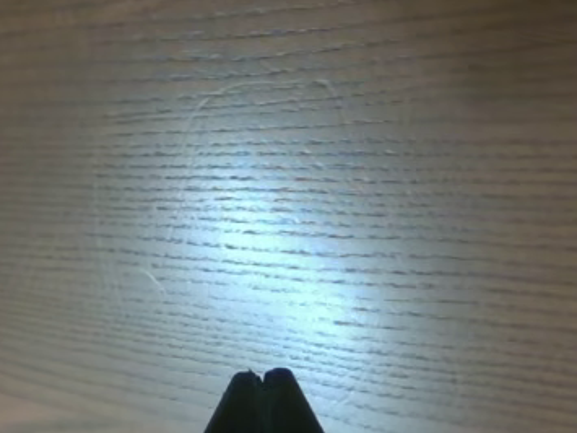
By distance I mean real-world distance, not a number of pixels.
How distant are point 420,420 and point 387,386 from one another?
0.02m

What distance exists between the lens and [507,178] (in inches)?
5.72

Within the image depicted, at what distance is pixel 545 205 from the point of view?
146 mm

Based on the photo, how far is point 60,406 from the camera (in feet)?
0.79

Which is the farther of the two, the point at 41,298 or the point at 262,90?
the point at 41,298

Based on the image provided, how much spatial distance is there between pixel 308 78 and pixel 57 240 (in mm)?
115

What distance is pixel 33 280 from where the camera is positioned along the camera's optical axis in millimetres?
208

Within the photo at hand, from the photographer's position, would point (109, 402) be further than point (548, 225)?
Yes

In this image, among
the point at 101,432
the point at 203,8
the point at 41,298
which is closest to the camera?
the point at 203,8

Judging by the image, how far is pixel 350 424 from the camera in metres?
0.20

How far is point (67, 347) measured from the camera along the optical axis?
0.22 m

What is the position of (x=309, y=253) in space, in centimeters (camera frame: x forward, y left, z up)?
(17.1, -0.6, -1.2)

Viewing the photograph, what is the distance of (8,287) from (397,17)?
0.603 ft

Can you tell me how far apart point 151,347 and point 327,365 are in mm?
71

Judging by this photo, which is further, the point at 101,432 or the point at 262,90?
the point at 101,432

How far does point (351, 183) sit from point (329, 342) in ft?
0.20

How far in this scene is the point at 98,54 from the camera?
15.8 centimetres

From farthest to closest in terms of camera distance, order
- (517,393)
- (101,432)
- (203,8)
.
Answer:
(101,432), (517,393), (203,8)

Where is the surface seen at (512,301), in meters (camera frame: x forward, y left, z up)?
(0.160, -0.066, -0.025)

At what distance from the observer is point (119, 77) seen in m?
0.16

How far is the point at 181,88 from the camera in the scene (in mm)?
157

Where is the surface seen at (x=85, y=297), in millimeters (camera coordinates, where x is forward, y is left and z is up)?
(205, 81, -32)

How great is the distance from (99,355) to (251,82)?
13.7 centimetres
